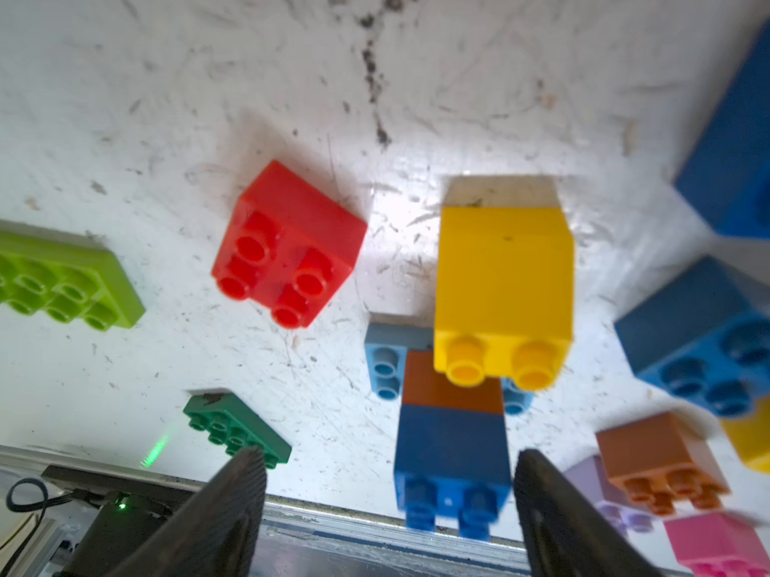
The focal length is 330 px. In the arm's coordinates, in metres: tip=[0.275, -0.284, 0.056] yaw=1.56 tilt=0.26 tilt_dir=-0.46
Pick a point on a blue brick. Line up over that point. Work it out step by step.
Blue brick: pixel (721, 342)
Spot straight below the gripper: (389, 467)
Gap right in the image ~ 0.078 m
Gap up in the image ~ 0.038 m
Image right, in the arm's axes = (cos(yaw), sin(yaw)) = (cos(1.56), sin(1.56)) = (0.011, 1.000)
Image up, in the arm's axes = (-sin(yaw), cos(yaw)) = (-1.000, 0.011)
Move = gap right * image right + gap up * image up = 0.078 * (0.011, 1.000) + 0.038 * (-1.000, 0.011) = (-0.037, 0.078) m
New position = tip + move = (0.275, -0.284) + (-0.037, 0.078) = (0.238, -0.206) m
Length of the move = sqrt((-0.037)**2 + 0.078**2) = 0.086 m
Lined up before moving (within 0.02 m)? 0.086 >= 0.02, so no
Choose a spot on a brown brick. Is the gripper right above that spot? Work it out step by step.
Brown brick: pixel (661, 463)
Spot straight below the gripper: (389, 467)
Gap right in the image ~ 0.099 m
Gap up in the image ~ -0.030 m
Image right, in the arm's axes = (cos(yaw), sin(yaw)) = (cos(1.56), sin(1.56)) = (0.011, 1.000)
Image up, in the arm's axes = (-sin(yaw), cos(yaw)) = (-1.000, 0.011)
Move = gap right * image right + gap up * image up = 0.099 * (0.011, 1.000) + (-0.030) * (-1.000, 0.011) = (0.031, 0.099) m
New position = tip + move = (0.275, -0.284) + (0.031, 0.099) = (0.306, -0.185) m
Length of the move = sqrt(0.031**2 + 0.099**2) = 0.104 m
Lined up (within 0.02 m)? 0.104 >= 0.02, so no
